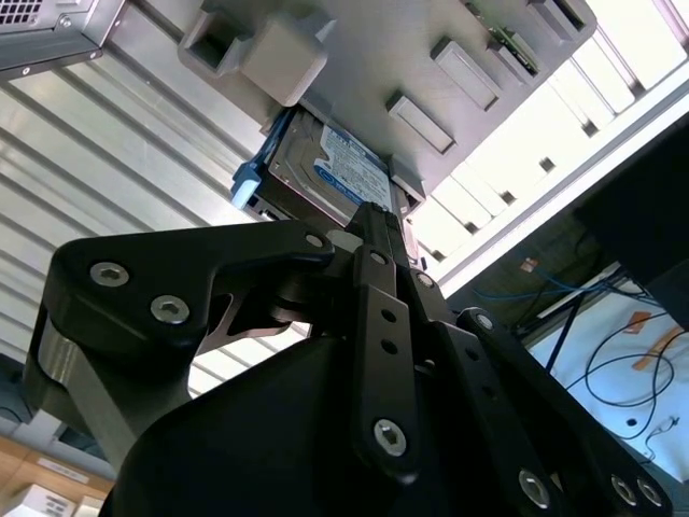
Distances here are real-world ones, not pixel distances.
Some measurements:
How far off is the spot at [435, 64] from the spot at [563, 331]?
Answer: Roughly 118 cm
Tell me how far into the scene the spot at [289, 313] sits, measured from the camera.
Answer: Roughly 11 cm
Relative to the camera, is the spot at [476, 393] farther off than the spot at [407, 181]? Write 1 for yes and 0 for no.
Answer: 0
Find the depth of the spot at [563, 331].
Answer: Roughly 126 cm
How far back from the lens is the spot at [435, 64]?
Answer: Roughly 30 cm
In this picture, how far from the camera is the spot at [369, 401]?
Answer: Roughly 7 cm
